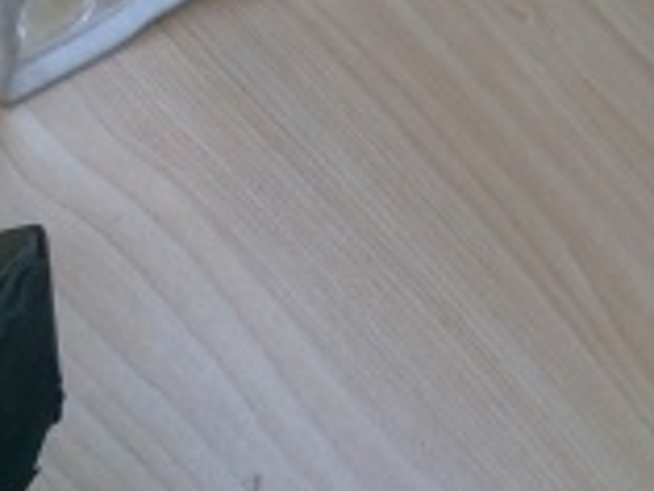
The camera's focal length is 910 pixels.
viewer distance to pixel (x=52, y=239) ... 22.6 centimeters
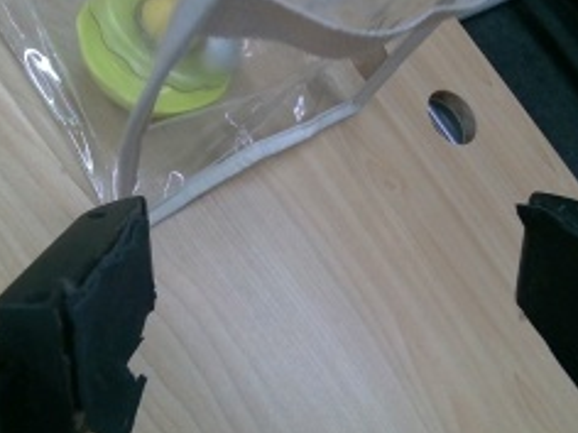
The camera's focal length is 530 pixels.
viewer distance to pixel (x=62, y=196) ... 28.2 centimeters
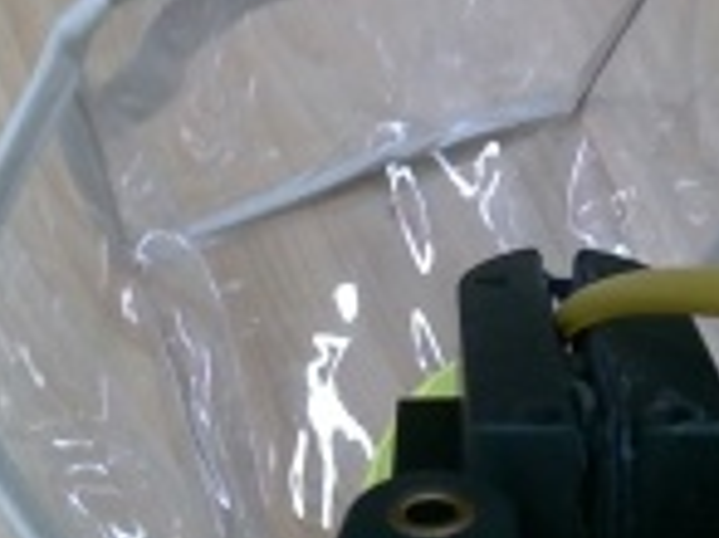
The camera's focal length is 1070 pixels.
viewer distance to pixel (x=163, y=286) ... 42.4 centimeters
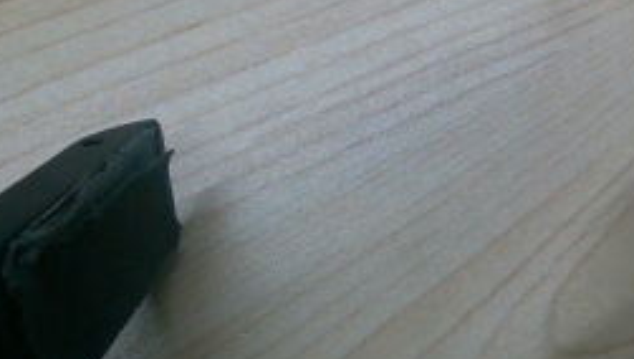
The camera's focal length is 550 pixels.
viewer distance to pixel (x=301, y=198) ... 10.1 centimeters
